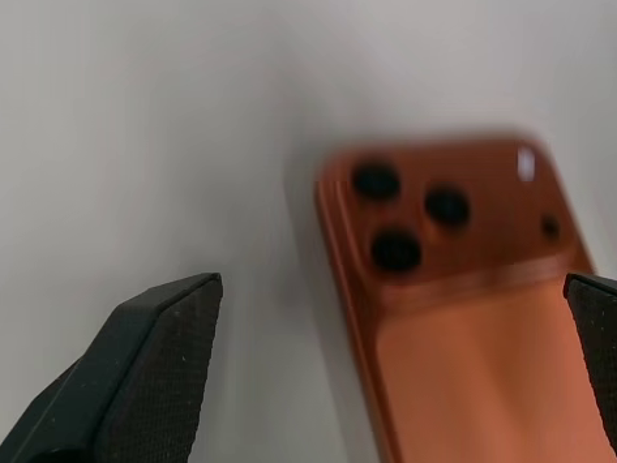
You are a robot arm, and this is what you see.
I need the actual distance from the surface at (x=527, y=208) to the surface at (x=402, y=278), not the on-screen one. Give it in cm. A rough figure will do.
4
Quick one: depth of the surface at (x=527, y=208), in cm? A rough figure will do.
14
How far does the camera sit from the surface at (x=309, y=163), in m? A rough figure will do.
0.14
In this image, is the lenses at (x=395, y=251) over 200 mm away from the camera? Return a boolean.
False
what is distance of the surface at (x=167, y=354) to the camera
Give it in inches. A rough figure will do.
3
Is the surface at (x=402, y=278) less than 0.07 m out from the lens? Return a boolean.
False
